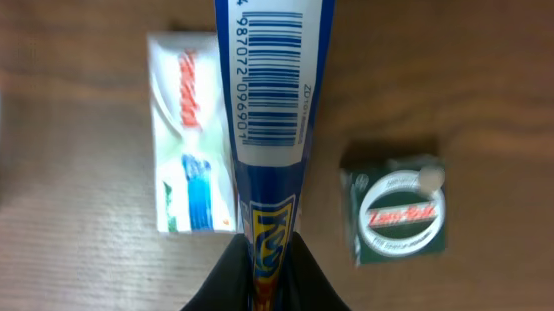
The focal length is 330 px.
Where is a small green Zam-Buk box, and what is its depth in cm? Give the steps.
Pixel: (392, 189)
Edges: (389, 160), (403, 257)
Apparent span = √((403 − 389)² + (257 − 160)²) = 98 px
Actual span ≈ 6.4 cm
Depth = focal length × actual span / apparent span = 330 × 6.4 / 98 = 21.6 cm
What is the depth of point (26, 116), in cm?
21.7
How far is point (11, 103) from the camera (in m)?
0.22
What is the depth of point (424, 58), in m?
0.22
